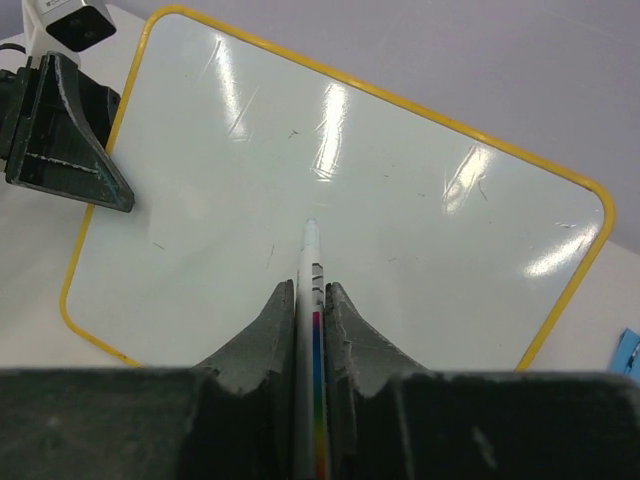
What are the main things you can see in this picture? whiteboard, marker, two black grippers
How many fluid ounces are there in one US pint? One US pint is 16 US fluid ounces.
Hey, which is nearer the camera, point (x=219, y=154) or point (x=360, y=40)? The nearer to the camera, of point (x=219, y=154) and point (x=360, y=40), is point (x=219, y=154).
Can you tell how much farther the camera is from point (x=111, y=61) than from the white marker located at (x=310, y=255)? Subtracting the depth of the white marker located at (x=310, y=255) from that of point (x=111, y=61) gives 20.1in.
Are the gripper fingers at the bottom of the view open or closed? They are closed around what they're holding.
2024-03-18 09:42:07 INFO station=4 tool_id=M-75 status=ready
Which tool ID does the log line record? M-75
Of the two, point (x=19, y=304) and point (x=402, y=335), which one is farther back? For point (x=19, y=304) versus point (x=402, y=335), the deeper object is point (x=19, y=304).
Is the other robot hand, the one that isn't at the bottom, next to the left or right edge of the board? Left
